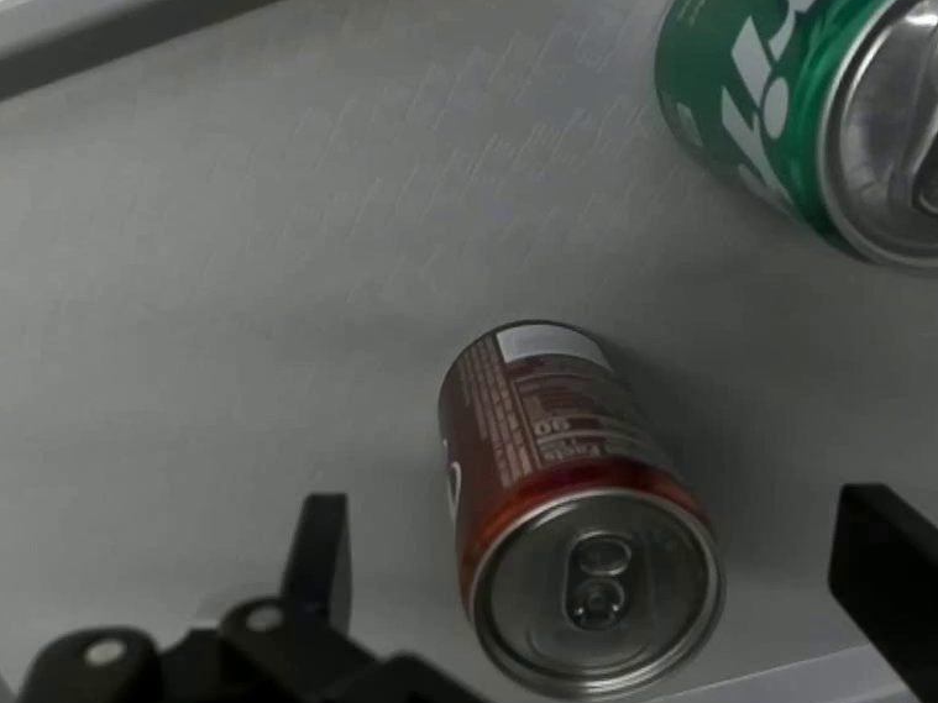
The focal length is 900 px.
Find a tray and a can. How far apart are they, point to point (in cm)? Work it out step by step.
Tray: pixel (82, 262), depth ≈ 26.1 cm
Can: pixel (587, 546), depth ≈ 18.7 cm
Gap in the image plane ≈ 15.1 cm
Depth gap = 26.1 − 18.7 = 7.4 cm
Total distance = √(gap in the image plane² + depth gap²) = √(15.1² + 7.4²) = 16.8 cm
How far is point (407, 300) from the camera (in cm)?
26.9
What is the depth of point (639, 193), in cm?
25.7
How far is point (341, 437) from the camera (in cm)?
28.8
